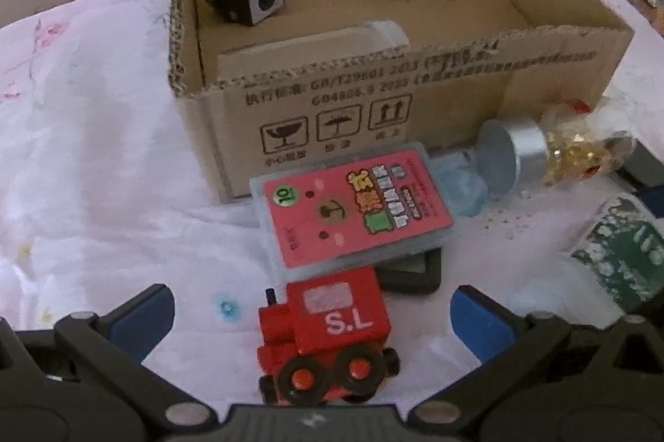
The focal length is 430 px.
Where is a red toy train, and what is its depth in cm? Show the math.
Pixel: (322, 349)
Edge pixels: (257, 357), (389, 329)
Size in pixels = sqrt((389 - 257)**2 + (357 - 329)**2) = 135 px
True size ~ 5.0 cm
Depth = focal length * true size / size in pixels = 430 * 5.0 / 135 = 15.9 cm
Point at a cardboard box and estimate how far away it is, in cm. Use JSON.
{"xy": [525, 40], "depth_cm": 17.0}
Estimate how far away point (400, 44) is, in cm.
18.5
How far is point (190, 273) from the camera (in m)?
0.19
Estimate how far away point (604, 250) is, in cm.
15.1
